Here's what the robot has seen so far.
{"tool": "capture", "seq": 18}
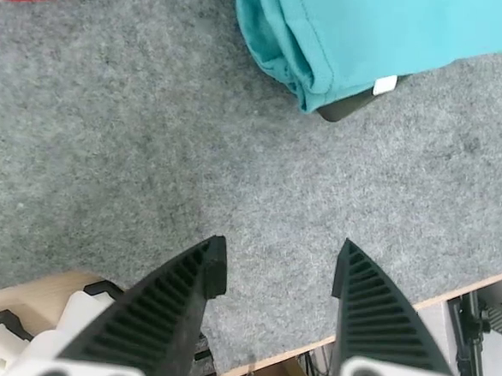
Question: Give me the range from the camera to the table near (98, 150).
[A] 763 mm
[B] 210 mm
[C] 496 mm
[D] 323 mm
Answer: B

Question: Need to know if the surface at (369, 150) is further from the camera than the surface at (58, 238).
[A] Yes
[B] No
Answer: A

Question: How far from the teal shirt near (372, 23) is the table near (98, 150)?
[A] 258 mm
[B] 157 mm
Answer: B

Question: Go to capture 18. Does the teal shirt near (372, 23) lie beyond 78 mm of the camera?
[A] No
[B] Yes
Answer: B

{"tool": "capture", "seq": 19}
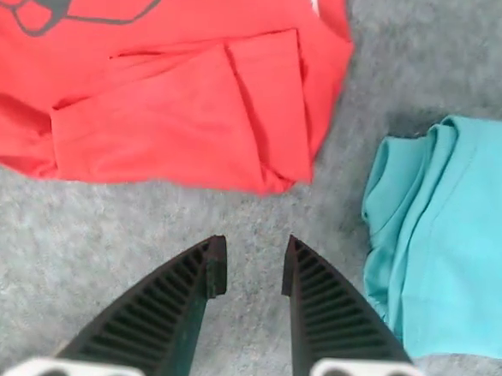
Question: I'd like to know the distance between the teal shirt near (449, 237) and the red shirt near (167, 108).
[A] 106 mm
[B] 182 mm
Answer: B

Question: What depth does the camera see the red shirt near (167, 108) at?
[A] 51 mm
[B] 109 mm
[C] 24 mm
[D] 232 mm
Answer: D

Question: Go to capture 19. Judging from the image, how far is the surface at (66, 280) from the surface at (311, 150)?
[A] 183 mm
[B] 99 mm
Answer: A

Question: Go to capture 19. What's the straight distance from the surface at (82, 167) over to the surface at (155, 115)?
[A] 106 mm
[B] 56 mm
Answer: B

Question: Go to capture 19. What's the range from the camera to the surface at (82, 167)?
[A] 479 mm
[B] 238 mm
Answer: B

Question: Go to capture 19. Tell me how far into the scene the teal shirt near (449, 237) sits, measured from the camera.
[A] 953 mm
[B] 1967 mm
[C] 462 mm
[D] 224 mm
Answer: D

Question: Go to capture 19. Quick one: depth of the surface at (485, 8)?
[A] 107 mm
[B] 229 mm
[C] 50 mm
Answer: B

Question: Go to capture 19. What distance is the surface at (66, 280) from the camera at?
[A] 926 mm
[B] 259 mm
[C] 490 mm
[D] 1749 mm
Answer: B

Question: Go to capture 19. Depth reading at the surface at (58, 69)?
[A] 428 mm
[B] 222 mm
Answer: B

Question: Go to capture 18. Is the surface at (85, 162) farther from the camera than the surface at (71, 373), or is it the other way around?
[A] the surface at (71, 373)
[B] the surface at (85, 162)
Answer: B

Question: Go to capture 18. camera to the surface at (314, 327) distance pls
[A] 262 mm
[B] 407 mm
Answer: A

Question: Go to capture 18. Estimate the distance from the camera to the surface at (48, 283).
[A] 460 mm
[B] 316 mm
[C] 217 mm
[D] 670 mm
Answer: C

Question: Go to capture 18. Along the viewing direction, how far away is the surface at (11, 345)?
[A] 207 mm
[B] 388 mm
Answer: A

